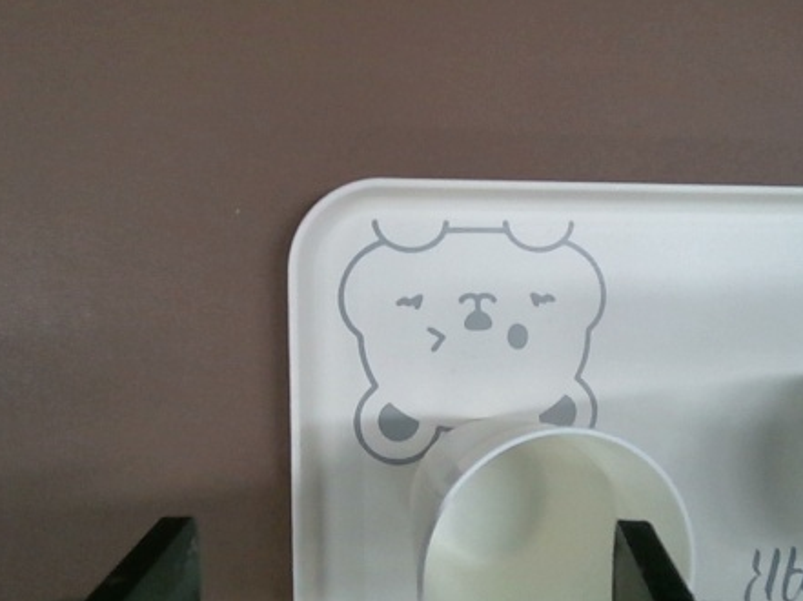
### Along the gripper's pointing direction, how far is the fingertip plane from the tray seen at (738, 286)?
Around 0.13 m forward.

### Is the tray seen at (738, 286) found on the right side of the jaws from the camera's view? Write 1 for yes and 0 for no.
1

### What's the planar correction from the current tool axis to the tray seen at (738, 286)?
Go 0.13 m right and 0.05 m up.

